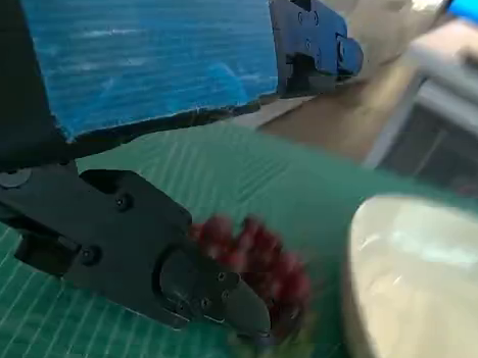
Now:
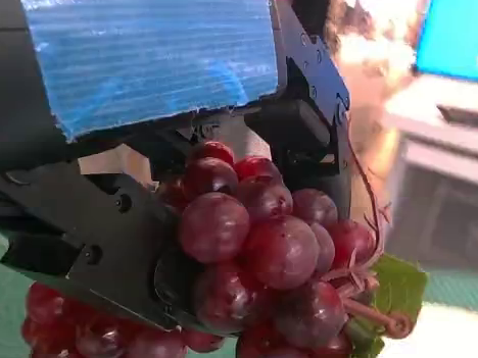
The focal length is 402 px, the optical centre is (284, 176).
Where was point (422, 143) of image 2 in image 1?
[436, 85]
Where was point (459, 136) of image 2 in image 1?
[471, 86]
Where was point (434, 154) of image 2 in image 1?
[444, 98]
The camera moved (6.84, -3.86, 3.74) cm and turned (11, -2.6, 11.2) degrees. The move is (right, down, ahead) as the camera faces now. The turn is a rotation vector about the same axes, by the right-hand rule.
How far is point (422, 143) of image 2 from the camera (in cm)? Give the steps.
Same point in image 1: (436, 85)
Lens distortion: small
Without the rotation = (436, 85) rotated by (-11, 2.6, -11.2) degrees = (439, 133)
Disparity in x = 439 - 422 = 17 px
Pixels from centre = 439 - 284 = 155 px
Depth = (focal length · move right - pixels from centre · move ahead) / disparity = (402 · 6.84 - 155 · 3.74) / 17 = (2749.68 - 579.7) / 17 = 2169.98 / 17 = 127.6 cm
